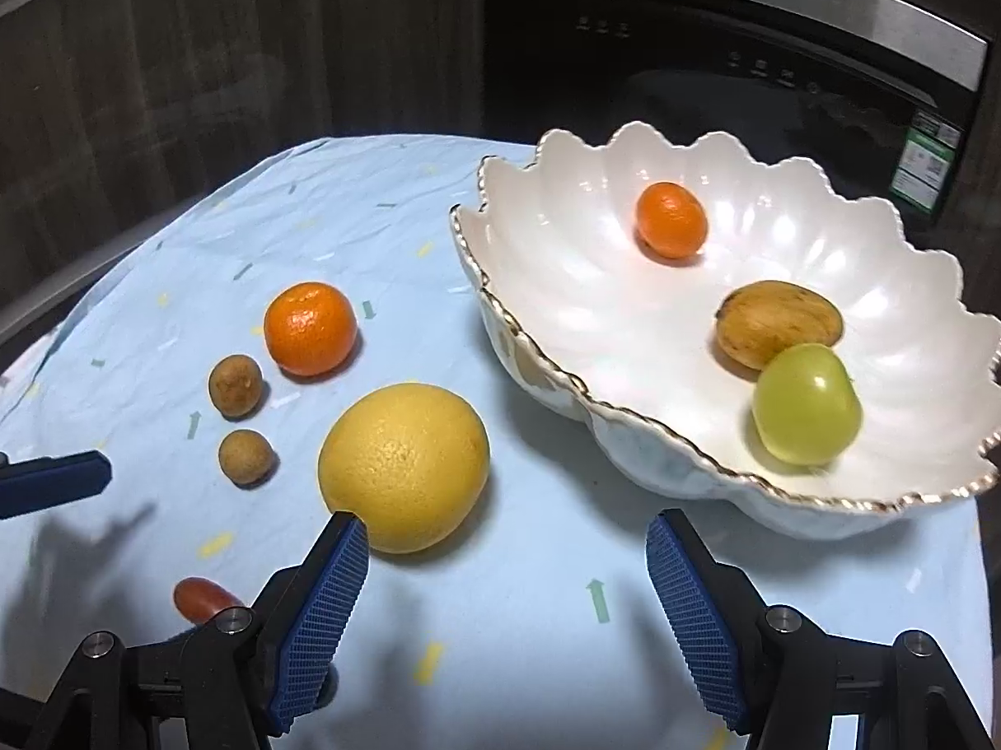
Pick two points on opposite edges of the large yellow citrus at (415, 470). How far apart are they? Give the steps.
Actual size: about 5.1 cm
Opposite edges: (347, 409), (465, 515)
Apparent size = sqrt((465 - 347)^2 + (515 - 409)^2) = 159 px
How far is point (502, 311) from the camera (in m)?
0.148
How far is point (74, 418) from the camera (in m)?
0.199
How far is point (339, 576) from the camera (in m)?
0.097
